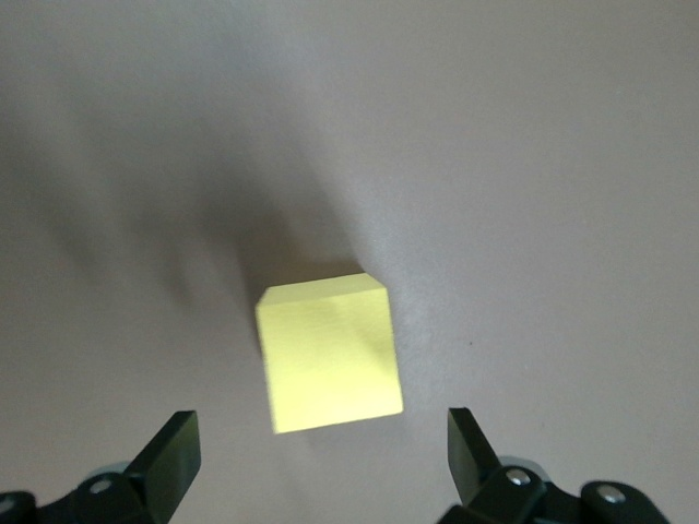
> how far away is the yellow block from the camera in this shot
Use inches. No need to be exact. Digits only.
8
